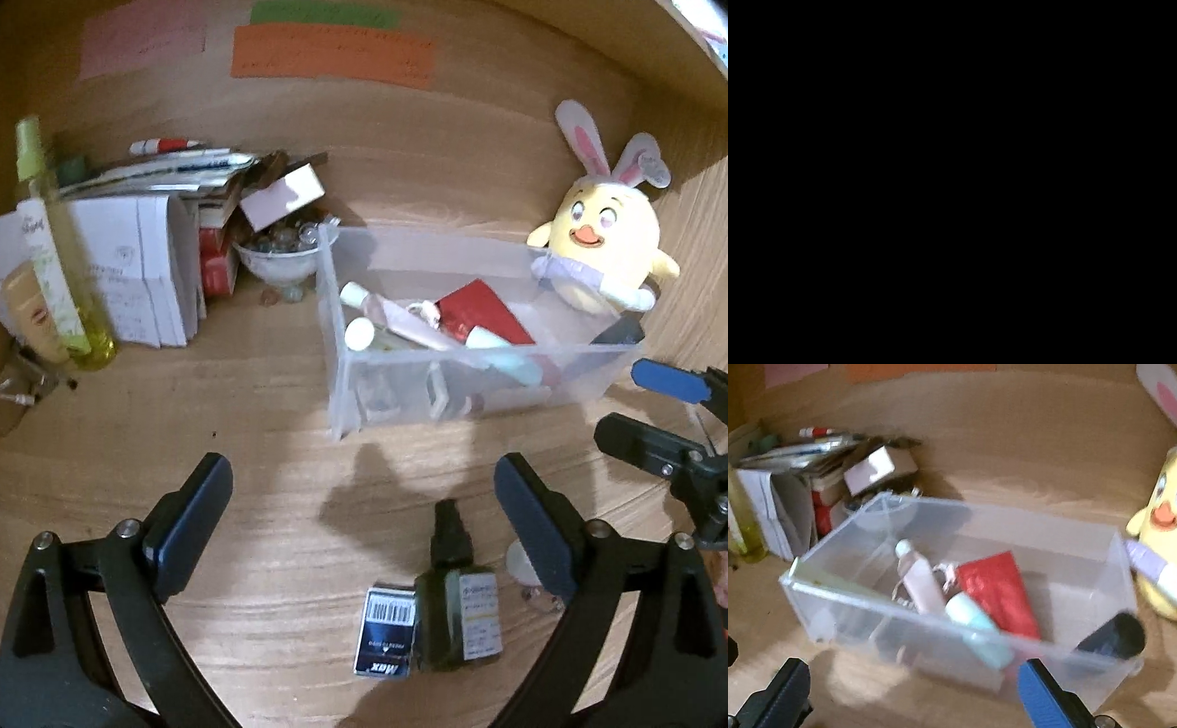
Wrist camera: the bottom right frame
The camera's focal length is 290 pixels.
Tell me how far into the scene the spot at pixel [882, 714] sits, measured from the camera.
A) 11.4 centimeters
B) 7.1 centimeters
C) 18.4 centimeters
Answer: C)
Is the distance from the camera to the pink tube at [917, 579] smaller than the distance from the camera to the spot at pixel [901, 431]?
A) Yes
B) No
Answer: A)
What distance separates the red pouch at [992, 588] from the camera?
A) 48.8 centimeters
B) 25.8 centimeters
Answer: B)
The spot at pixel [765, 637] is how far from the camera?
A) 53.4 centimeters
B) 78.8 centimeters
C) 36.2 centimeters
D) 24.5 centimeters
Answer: D)
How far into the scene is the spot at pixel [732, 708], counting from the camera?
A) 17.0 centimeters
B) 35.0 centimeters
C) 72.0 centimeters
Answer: A)
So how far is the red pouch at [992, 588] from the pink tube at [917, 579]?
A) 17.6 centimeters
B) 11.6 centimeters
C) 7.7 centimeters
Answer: C)
